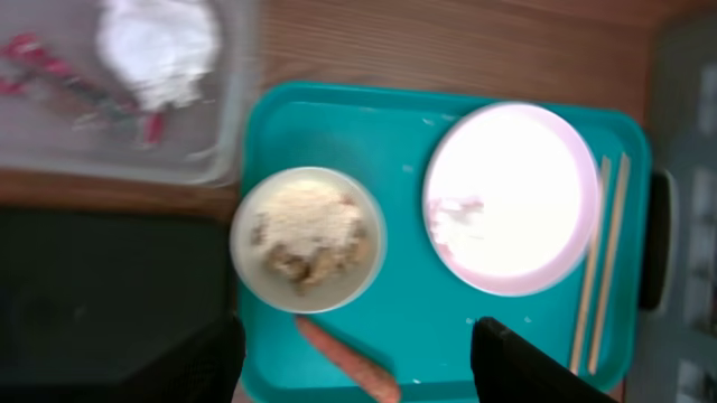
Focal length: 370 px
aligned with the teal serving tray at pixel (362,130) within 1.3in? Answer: Yes.
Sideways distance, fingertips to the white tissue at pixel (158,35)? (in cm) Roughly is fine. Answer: For the white tissue at pixel (158,35): 15cm left.
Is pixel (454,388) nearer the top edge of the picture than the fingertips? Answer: No.
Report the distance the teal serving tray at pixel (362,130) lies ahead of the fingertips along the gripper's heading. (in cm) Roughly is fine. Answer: That'd be 27cm.
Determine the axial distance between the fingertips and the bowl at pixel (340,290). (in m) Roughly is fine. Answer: That'd be 0.18m.
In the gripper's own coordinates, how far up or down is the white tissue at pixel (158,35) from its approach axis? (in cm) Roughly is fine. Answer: The gripper should go 7cm up.
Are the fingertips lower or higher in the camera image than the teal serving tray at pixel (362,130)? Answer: In the camera image, the fingertips appear lower than the teal serving tray at pixel (362,130).
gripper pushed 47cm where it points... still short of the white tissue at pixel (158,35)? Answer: No.
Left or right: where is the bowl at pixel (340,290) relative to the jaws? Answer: Left, that's it.
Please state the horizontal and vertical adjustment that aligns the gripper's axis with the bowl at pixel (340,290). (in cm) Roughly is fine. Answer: You'd move 2cm left and 13cm down.
